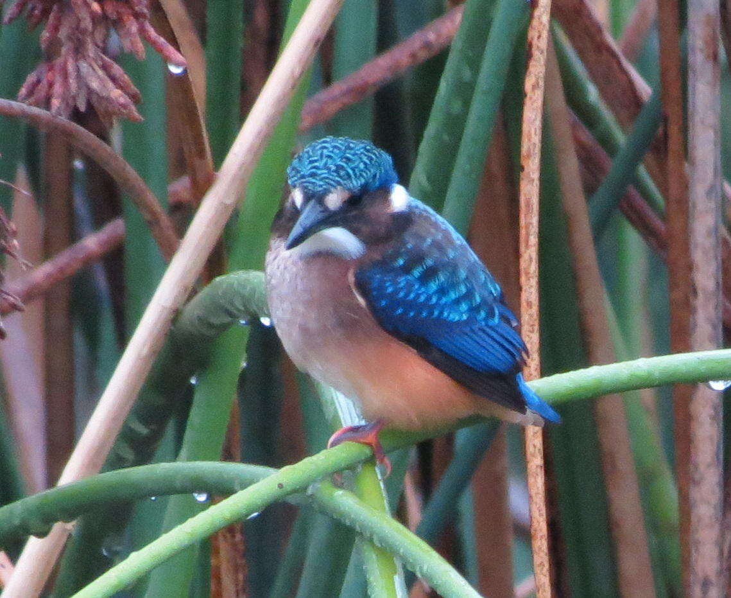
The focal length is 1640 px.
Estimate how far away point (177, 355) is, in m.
0.510
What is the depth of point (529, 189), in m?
0.489
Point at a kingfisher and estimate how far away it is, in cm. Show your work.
Position in the image: (388, 300)
Edges: (289, 166), (525, 424)
Size in pixels = sqrt((525 - 289)^2 + (424 - 166)^2) = 350 px
True size: about 11.2 cm
Depth = focal length * true size / size in pixels = 1640 * 11.2 / 350 = 52.5 cm
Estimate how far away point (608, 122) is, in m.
0.667
